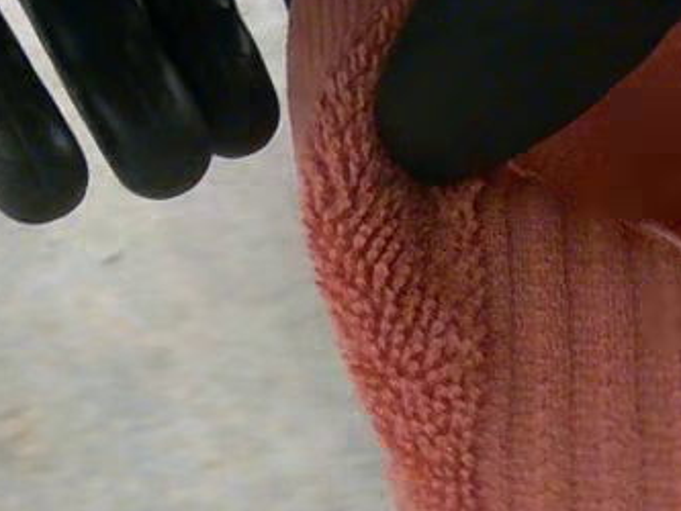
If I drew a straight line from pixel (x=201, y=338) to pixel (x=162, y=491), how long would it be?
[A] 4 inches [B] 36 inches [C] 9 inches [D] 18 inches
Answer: A
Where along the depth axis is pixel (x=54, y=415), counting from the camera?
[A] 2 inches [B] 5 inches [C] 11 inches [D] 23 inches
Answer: D
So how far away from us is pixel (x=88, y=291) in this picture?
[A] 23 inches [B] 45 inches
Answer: A
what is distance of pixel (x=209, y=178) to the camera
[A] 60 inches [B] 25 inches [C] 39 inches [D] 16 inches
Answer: B
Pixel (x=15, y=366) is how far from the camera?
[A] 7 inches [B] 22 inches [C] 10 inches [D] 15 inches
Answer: B
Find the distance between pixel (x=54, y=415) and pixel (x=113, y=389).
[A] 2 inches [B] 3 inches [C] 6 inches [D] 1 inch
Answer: A
